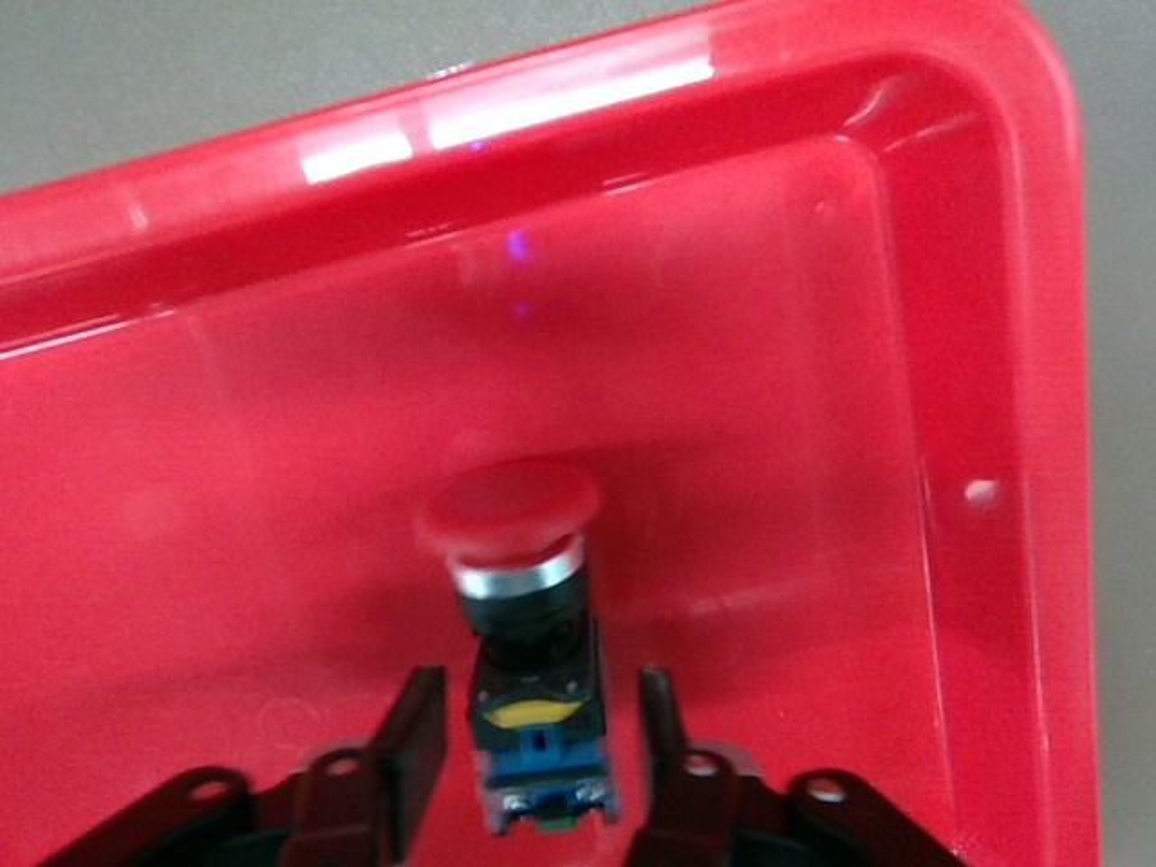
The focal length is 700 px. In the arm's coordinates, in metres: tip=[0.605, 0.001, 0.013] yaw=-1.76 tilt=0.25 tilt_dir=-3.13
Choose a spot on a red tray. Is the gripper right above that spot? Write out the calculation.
Red tray: at (544, 109)
Going straight down, the gripper lands at: (539, 706)
Offset right in the image ≈ 0.007 m
Offset up in the image ≈ 0.128 m
Image right, in the arm's axes = (cos(yaw), sin(yaw)) = (cos(-1.76), sin(-1.76)) = (-0.188, -0.982)
Image up, in the arm's axes = (-sin(yaw), cos(yaw)) = (0.982, -0.188)
Move = offset right × image right + offset up × image up = 0.007 × (-0.188, -0.982) + 0.128 × (0.982, -0.188) = (0.124, -0.031) m
Goal = tip + move = (0.605, 0.001) + (0.124, -0.031) = (0.729, -0.030) m
Length of the move = √(0.124² + (-0.031)²) = 0.128 m
Lined up (within 0.02 m)? 0.128 ≥ 0.02, so no
